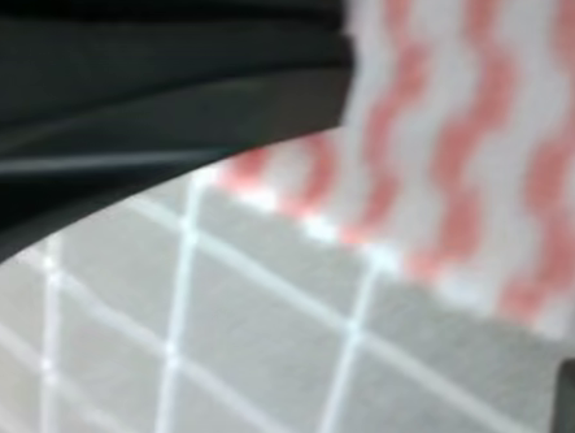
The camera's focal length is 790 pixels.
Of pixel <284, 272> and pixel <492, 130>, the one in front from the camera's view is pixel <492, 130>.
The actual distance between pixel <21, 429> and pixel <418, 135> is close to 19.8 centimetres.
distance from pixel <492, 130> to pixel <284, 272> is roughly 6.2 centimetres
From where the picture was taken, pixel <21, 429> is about 27.4 centimetres away.
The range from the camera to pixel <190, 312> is 19.8 centimetres.
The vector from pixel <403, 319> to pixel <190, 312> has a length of 6.3 centimetres.
